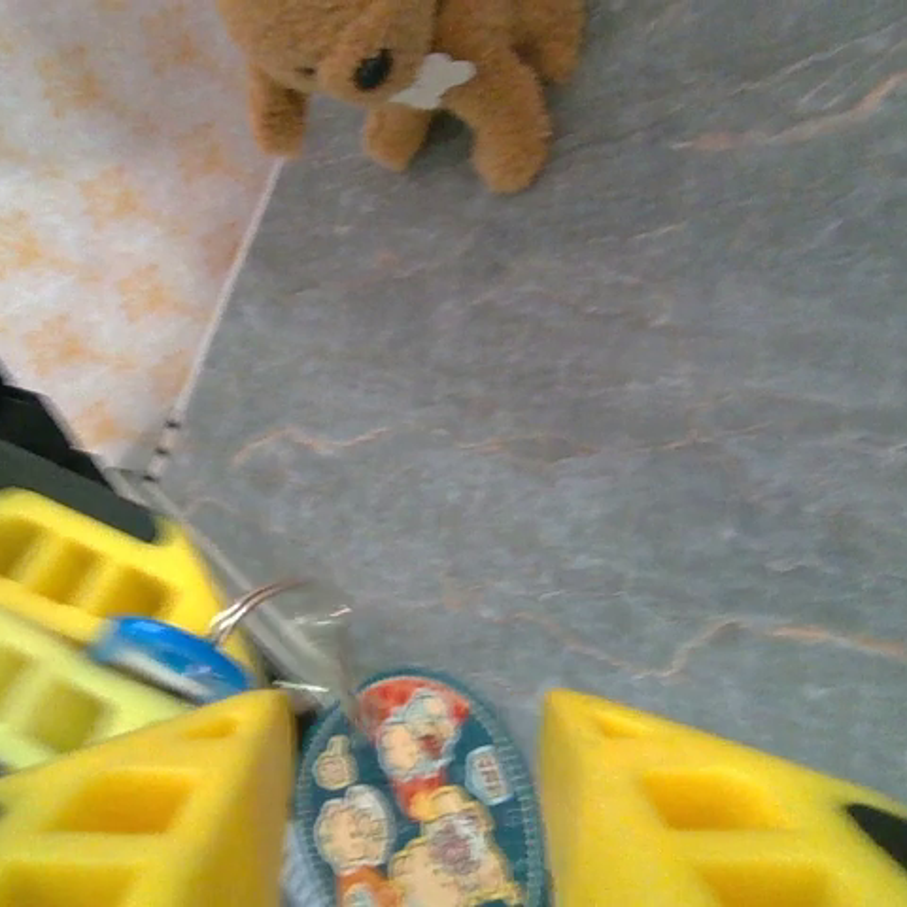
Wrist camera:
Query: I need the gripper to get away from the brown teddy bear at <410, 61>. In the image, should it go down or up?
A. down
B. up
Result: A
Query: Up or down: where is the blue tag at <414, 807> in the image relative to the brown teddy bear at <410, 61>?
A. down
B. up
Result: A
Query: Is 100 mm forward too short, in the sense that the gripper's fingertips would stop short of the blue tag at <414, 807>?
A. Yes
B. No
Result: A
